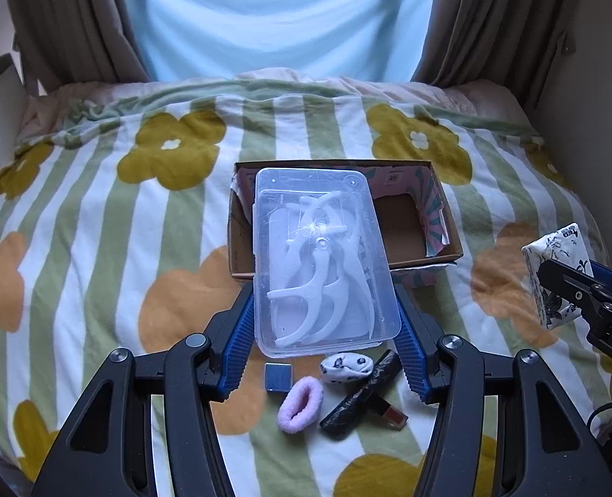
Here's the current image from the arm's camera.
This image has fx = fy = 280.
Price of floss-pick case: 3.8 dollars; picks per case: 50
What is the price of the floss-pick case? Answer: The floss-pick case costs 3.8 dollars.
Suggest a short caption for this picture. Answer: Gripper holding a floss-pick case over a bed
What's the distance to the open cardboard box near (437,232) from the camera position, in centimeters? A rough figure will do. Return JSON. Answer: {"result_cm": 41}
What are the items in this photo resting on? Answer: They are on a bed covered with a green and white striped blanket with big flowers on it.
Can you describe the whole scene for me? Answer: A black and blue gripper holds a clear plastic case of white floss picks above a bed with a striped, flowery cover. Behind the case is an open cardboard box, and in front of it are a few small things, including a fuzzy pink loop, a blue square and a dark wrapped bar. Another gripper at the right holds a white item with black markings, and a curtained window is at the back.
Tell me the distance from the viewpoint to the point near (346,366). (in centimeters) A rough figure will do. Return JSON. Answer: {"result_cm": 35}
